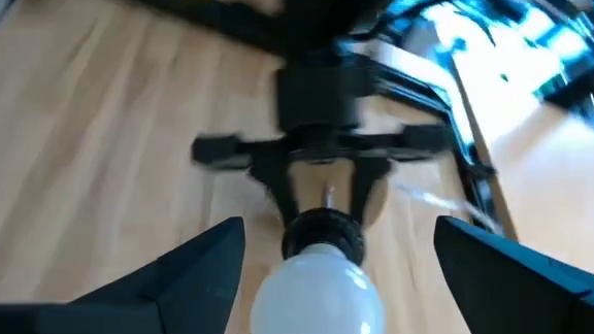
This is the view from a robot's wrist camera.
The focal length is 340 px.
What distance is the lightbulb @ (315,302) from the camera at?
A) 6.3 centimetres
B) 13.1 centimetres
B) 13.1 centimetres
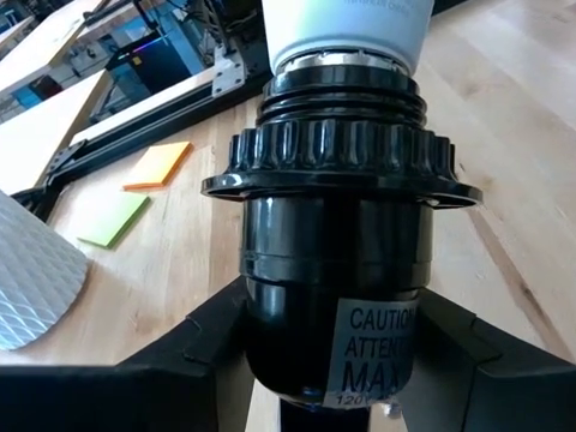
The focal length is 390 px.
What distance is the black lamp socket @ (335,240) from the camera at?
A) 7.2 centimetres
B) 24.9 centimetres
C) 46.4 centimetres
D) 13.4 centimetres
A) 7.2 centimetres
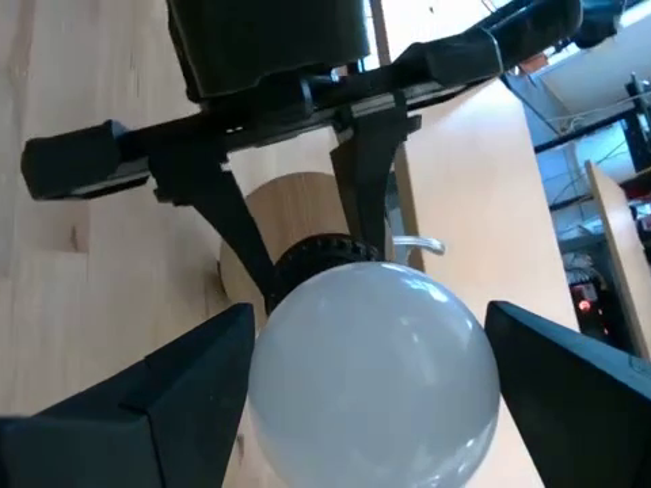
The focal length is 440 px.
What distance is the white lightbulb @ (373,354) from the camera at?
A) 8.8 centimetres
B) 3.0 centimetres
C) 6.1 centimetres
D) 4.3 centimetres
A) 8.8 centimetres
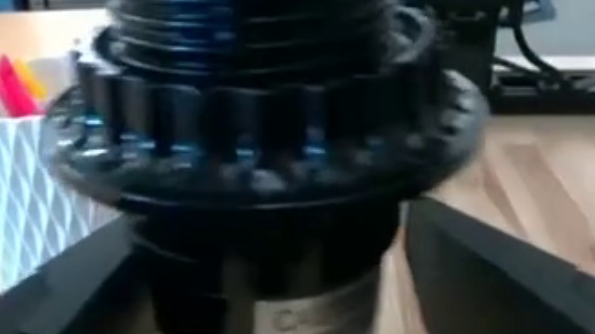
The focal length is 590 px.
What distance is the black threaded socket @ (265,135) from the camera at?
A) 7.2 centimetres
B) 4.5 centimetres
A) 7.2 centimetres
